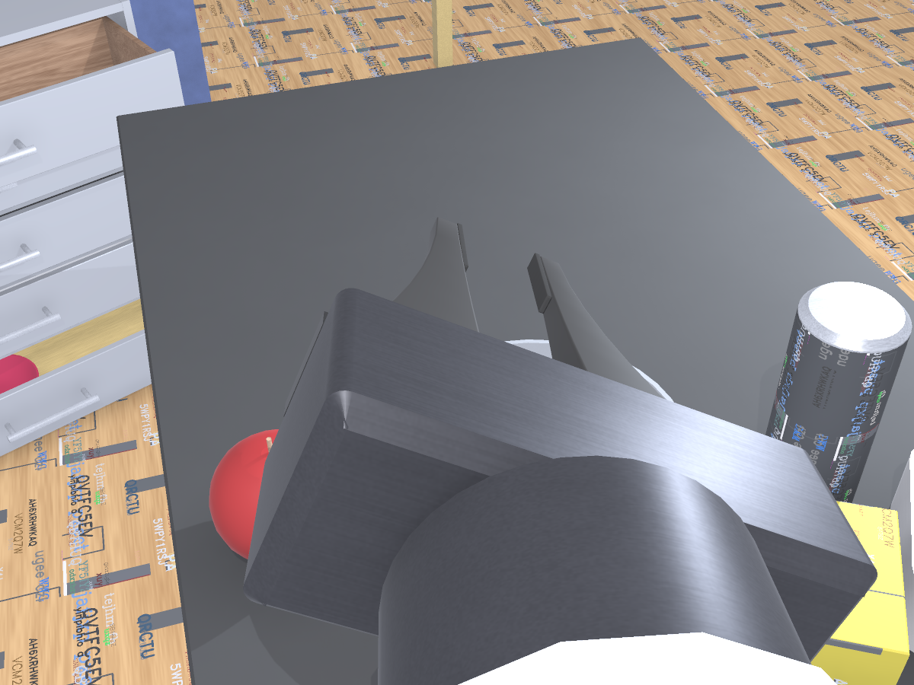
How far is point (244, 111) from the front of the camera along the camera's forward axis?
0.95 metres

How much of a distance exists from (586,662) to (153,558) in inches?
55.50

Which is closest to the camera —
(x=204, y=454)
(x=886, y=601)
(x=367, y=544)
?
(x=367, y=544)

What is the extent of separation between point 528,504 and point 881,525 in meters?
0.43

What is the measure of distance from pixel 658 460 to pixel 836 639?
13.62 inches

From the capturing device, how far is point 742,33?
266.6cm

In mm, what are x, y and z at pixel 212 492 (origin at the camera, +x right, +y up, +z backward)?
(-125, -77, -541)

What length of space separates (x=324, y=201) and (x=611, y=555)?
0.72m

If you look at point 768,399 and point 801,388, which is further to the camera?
point 768,399

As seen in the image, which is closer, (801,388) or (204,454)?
(801,388)

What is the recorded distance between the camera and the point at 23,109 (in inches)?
49.11

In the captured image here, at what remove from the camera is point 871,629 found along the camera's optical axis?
476mm

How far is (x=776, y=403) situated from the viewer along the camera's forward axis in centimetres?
55.3

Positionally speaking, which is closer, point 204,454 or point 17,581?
point 204,454

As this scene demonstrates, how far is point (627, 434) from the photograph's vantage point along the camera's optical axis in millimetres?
178

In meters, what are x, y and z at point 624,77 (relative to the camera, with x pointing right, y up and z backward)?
(0.156, 0.248, -0.991)

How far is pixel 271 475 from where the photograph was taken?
0.600 feet

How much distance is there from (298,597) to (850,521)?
421 mm

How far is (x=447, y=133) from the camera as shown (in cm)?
91.4

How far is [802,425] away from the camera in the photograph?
1.758 feet

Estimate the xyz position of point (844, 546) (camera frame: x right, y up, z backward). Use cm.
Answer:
(6.5, -3.4, -17.7)

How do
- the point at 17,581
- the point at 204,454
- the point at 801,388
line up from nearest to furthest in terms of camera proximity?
the point at 801,388, the point at 204,454, the point at 17,581

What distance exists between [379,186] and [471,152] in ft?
0.30
